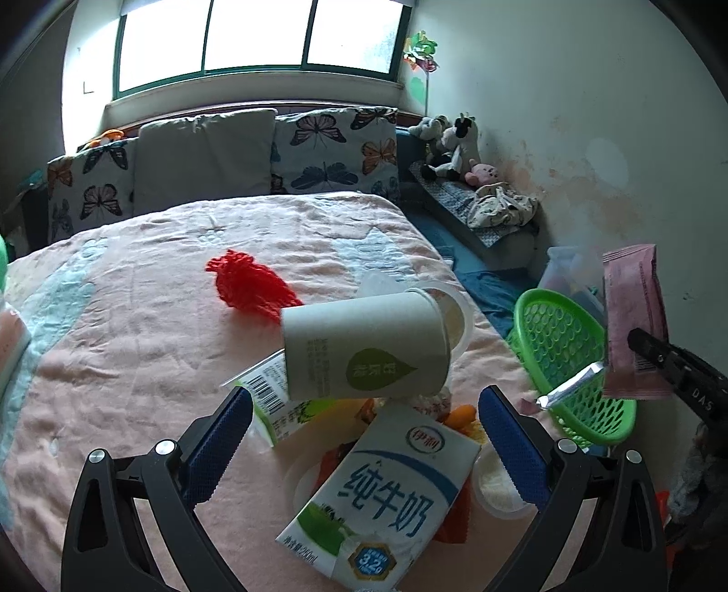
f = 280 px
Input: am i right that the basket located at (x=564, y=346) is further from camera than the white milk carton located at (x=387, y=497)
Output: Yes.
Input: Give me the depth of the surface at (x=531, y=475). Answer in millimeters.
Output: 62 mm.
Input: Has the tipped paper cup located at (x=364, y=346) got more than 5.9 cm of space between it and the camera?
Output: Yes.
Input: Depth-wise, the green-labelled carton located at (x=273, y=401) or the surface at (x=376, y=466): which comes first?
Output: The surface at (x=376, y=466).
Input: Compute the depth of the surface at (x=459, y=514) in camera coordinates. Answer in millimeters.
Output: 140 mm.
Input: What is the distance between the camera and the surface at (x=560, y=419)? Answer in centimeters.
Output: 23.0 cm.
